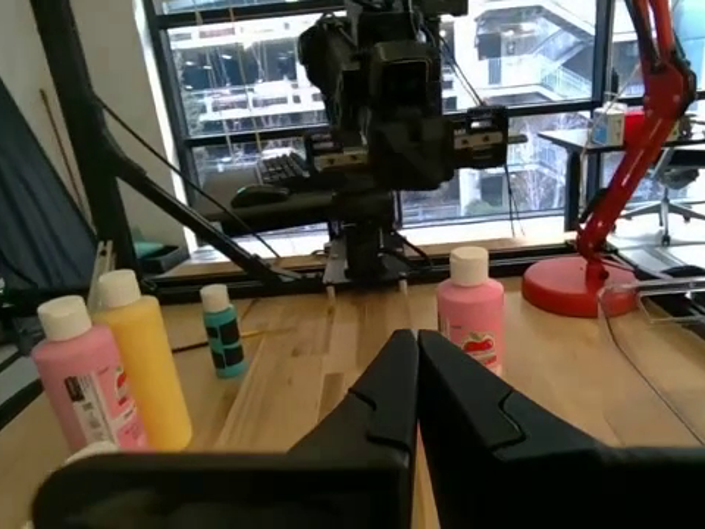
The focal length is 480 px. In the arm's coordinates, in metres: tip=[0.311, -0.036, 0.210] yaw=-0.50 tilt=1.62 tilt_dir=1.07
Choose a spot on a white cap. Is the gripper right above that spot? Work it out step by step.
White cap: pixel (62, 313)
Going straight down, the gripper lands: below the image
Gap right in the image ≈ -0.227 m
Gap up in the image ≈ 0.192 m
Image right, in the arm's axes = (cos(yaw), sin(yaw)) = (cos(-0.50), sin(-0.50)) = (0.878, -0.479)
Image up, in the arm's axes = (-sin(yaw), cos(yaw)) = (0.479, 0.878)
Move = gap right × image right + gap up × image up = -0.227 × (0.878, -0.479) + 0.192 × (0.479, 0.878) = (-0.107, 0.277) m
New position = tip + move = (0.311, -0.036) + (-0.107, 0.277) = (0.204, 0.241) m
Distance to move = √((-0.107)² + 0.277²) = 0.297 m
Lined up (within 0.02 m)? 0.297 ≥ 0.02, so no
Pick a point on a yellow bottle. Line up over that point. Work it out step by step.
Yellow bottle: pixel (129, 310)
Going straight down, the gripper lands: below the image
Gap right in the image ≈ -0.209 m
Gap up in the image ≈ 0.239 m
Image right, in the arm's axes = (cos(yaw), sin(yaw)) = (cos(-0.50), sin(-0.50)) = (0.878, -0.479)
Image up, in the arm's axes = (-sin(yaw), cos(yaw)) = (0.479, 0.878)
Move = gap right × image right + gap up × image up = -0.209 × (0.878, -0.479) + 0.239 × (0.479, 0.878) = (-0.069, 0.310) m
New position = tip + move = (0.311, -0.036) + (-0.069, 0.310) = (0.242, 0.274) m
Distance to move = √((-0.069)² + 0.310²) = 0.318 m
Already lined up (within 0.02 m)? 0.318 ≥ 0.02, so no
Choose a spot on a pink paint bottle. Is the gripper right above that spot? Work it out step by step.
Pink paint bottle: pixel (470, 293)
Going straight down, the gripper lands: below the image
Gap right in the image ≈ 0.050 m
Gap up in the image ≈ 0.223 m
Image right, in the arm's axes = (cos(yaw), sin(yaw)) = (cos(-0.50), sin(-0.50)) = (0.878, -0.479)
Image up, in the arm's axes = (-sin(yaw), cos(yaw)) = (0.479, 0.878)
Move = gap right × image right + gap up × image up = 0.050 × (0.878, -0.479) + 0.223 × (0.479, 0.878) = (0.151, 0.172) m
New position = tip + move = (0.311, -0.036) + (0.151, 0.172) = (0.462, 0.136) m
Distance to move = √(0.151² + 0.172²) = 0.229 m
Lined up (within 0.02 m)? 0.229 ≥ 0.02, so no
